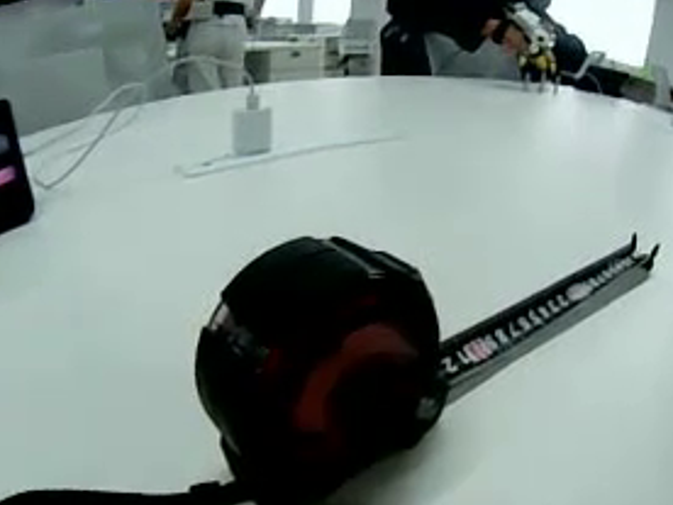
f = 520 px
The spot at pixel (101, 486) lies at roughly 176 millimeters from the camera.
The spot at pixel (279, 147) lies at roughly 615 millimeters from the camera.
The spot at pixel (210, 218) lies at roughly 417 millimeters from the camera.
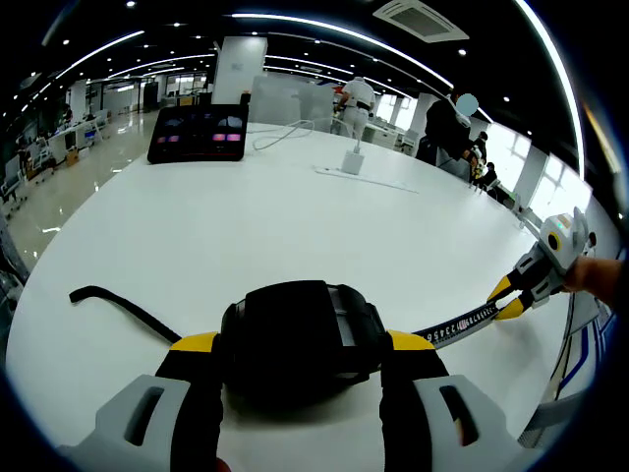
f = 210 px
The spot at pixel (377, 402) lies at roughly 113 millimeters from the camera.
The spot at pixel (174, 252) lies at roughly 184 millimeters from the camera.
The spot at pixel (237, 156) lies at roughly 403 millimeters from the camera.
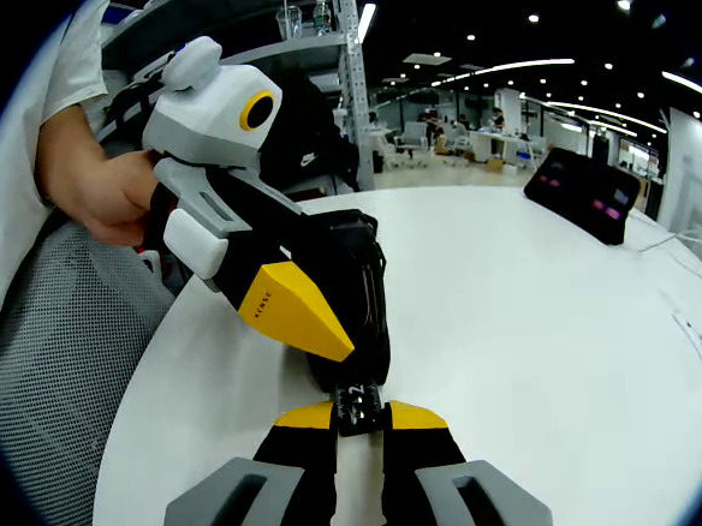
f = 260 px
The spot at pixel (387, 407) lies at roughly 94 millimeters from the camera.
The spot at pixel (543, 123) lies at roughly 3682 millimeters from the camera.
The spot at pixel (406, 77) lies at roughly 4522 millimeters from the camera.
